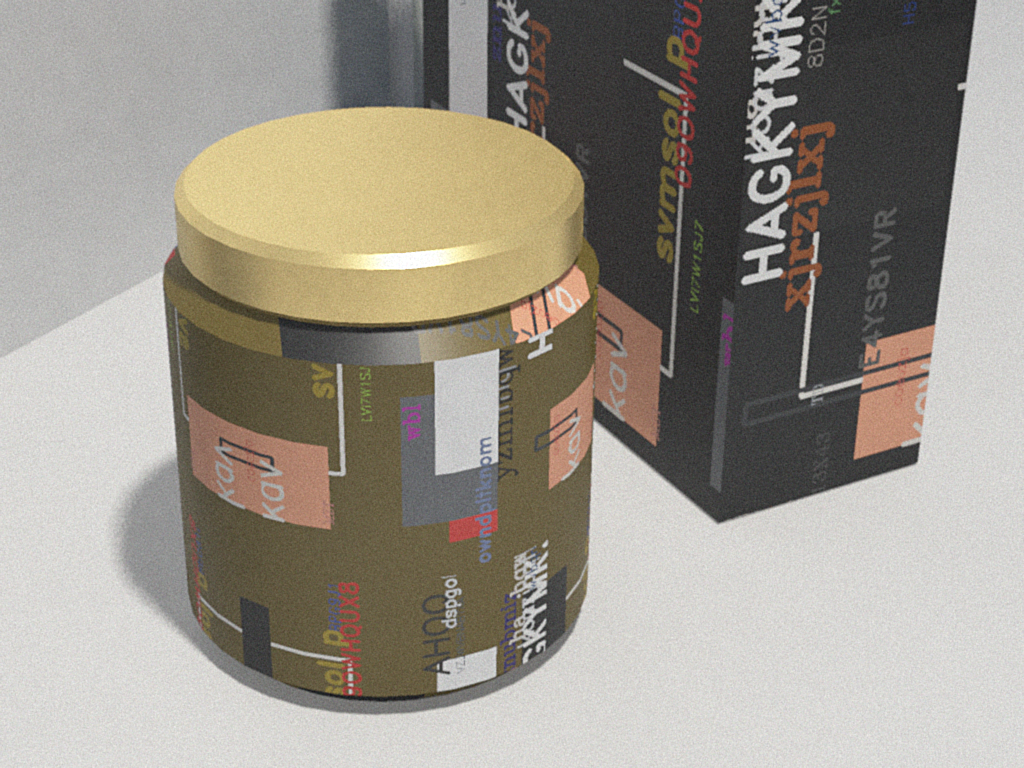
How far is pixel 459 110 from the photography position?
0.539 m

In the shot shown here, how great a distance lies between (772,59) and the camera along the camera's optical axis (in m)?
0.412

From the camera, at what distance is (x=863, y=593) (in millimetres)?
440

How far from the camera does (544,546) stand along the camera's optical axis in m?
0.396

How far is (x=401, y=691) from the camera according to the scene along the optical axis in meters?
0.394

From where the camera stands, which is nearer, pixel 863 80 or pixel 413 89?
pixel 863 80

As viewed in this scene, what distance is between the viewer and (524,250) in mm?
364

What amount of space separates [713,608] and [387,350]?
0.116 m

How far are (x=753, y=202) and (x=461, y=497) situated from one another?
4.02 inches

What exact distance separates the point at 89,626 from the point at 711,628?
0.451 ft

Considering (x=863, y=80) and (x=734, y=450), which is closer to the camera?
(x=863, y=80)

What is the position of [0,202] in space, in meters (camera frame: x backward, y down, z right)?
(-0.521, -0.049, -0.138)

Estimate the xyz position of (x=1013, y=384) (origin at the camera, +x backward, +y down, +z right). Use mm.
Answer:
(-530, 0, 138)

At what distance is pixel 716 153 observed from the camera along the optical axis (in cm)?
42.9

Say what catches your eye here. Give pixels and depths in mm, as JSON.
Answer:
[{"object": "jar", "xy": [383, 398], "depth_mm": 362}]

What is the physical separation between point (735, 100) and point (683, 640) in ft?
0.389

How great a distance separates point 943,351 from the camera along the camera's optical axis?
54.7 centimetres

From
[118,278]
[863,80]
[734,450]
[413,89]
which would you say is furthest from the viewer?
[413,89]
